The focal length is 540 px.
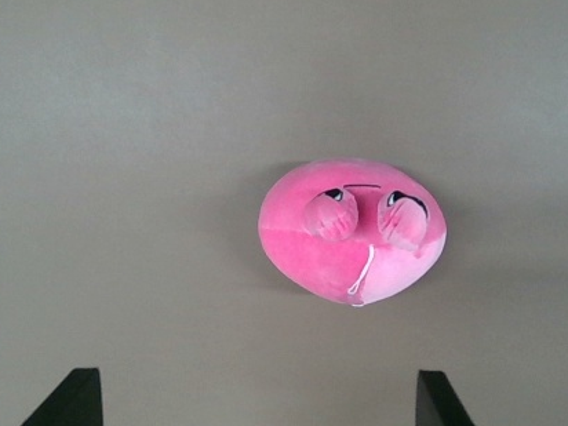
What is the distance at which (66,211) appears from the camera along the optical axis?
642 millimetres

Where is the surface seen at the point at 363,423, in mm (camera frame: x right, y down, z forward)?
(99, 262, 667)

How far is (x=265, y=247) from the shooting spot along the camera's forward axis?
558mm

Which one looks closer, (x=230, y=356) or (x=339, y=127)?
(x=339, y=127)

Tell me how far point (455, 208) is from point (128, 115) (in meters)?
0.399

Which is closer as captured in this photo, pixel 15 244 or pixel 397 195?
pixel 397 195

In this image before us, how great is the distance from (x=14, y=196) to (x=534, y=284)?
2.072 ft

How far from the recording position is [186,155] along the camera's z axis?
62.8cm

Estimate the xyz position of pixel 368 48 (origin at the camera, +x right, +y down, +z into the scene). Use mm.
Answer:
(97, -188, 605)

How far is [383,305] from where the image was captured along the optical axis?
2.118ft

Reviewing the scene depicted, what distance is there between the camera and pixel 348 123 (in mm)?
618

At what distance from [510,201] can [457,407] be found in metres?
0.546

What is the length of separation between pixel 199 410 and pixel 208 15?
0.476 meters

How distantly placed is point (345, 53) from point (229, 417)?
46.3 centimetres

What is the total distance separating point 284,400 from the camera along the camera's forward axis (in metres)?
0.666

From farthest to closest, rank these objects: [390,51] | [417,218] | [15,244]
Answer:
[15,244] → [390,51] → [417,218]

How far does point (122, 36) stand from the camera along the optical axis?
24.08 inches

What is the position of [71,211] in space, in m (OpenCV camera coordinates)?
(-0.255, -0.002, 0.642)

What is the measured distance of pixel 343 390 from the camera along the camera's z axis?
0.662 meters

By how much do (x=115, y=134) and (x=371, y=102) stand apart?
0.990ft

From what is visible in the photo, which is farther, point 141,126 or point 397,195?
point 141,126

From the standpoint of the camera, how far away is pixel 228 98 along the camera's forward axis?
0.618 m

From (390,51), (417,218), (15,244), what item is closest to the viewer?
(417,218)
